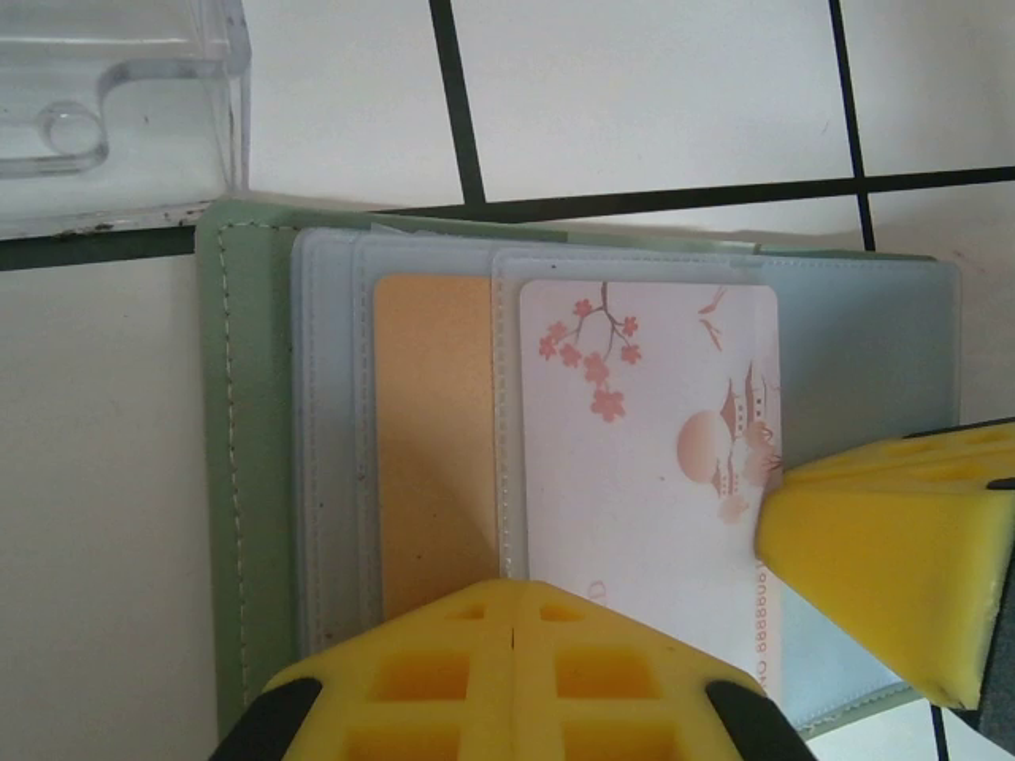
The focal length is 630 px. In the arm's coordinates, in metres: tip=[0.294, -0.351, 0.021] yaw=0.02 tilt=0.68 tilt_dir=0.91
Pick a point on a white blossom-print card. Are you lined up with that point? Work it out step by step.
White blossom-print card: at (651, 379)
Where the gripper would land, going straight down: (482, 593)
Error right in the image ≈ 0.026 m
Error up in the image ≈ 0.035 m
Image right, in the arm's axes = (cos(yaw), sin(yaw)) = (cos(0.02), sin(0.02)) = (1.000, 0.020)
Image up, in the arm's axes = (-sin(yaw), cos(yaw)) = (-0.020, 1.000)
Move = error right × image right + error up × image up = 0.026 × (1.000, 0.020) + 0.035 × (-0.020, 1.000) = (0.025, 0.036) m
Target = tip + move = (0.294, -0.351) + (0.025, 0.036) = (0.319, -0.315) m
Distance to move = √(0.025² + 0.036²) = 0.044 m
Lined up (within 0.02 m)? 0.044 ≥ 0.02, so no
